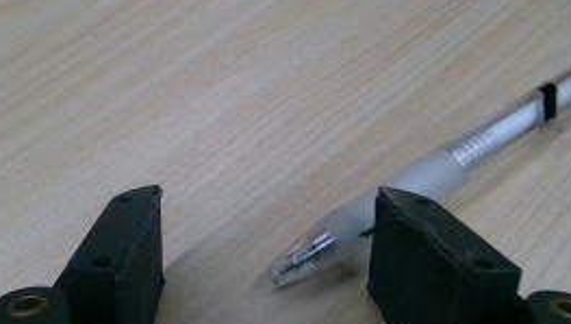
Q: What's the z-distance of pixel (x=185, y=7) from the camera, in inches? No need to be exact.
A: I'd say 6 inches.
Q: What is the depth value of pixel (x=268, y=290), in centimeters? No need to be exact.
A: Maybe 11 centimeters.
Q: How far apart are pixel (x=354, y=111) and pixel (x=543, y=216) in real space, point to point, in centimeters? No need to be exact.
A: It's about 6 centimeters.
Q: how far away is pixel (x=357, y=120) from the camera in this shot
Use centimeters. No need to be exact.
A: Its depth is about 14 centimeters.
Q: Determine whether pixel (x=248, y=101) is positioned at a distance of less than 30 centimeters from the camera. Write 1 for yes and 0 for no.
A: 1
